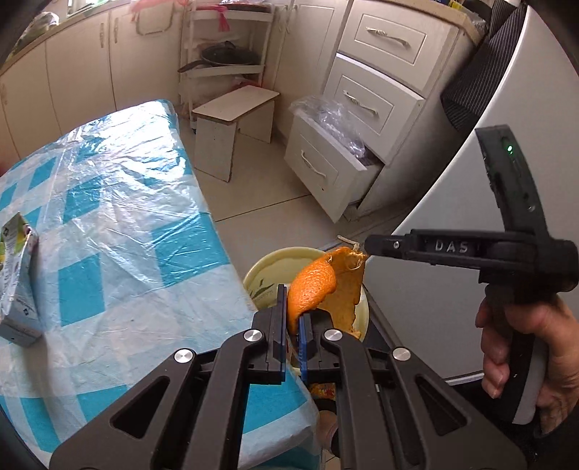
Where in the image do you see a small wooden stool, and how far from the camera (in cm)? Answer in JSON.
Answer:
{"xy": [235, 119], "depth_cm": 61.9}

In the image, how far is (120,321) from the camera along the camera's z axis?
118 millimetres

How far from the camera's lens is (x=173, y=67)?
2.505ft

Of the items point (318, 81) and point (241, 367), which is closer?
point (241, 367)

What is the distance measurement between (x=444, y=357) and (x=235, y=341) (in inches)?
21.77

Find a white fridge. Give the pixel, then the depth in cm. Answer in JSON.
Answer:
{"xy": [470, 188], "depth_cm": 25.5}

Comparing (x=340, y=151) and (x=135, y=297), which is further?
(x=340, y=151)

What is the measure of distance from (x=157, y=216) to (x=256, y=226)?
1.787 ft

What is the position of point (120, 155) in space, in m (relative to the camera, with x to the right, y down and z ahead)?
(-0.212, -0.101, 0.210)

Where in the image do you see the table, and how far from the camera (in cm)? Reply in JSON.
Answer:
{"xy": [119, 216], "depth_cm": 16.5}

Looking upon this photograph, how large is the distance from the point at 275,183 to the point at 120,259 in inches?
29.37

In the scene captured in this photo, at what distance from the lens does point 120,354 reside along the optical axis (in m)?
0.104

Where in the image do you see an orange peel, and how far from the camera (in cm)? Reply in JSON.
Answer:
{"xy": [315, 289], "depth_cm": 10.4}

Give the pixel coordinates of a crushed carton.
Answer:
(18,282)

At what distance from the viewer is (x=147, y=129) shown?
9.73 inches

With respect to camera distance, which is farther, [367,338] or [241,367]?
[367,338]

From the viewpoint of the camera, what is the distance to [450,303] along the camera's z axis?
13.46 inches

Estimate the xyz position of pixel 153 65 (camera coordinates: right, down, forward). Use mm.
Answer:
(-654, -829, 696)

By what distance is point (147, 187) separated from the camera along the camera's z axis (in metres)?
0.191

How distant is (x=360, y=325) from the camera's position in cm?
33.5

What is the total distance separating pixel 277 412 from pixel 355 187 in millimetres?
545

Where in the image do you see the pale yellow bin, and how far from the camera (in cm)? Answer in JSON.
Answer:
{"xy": [274, 267], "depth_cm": 40.7}

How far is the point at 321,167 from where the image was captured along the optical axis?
63.6cm
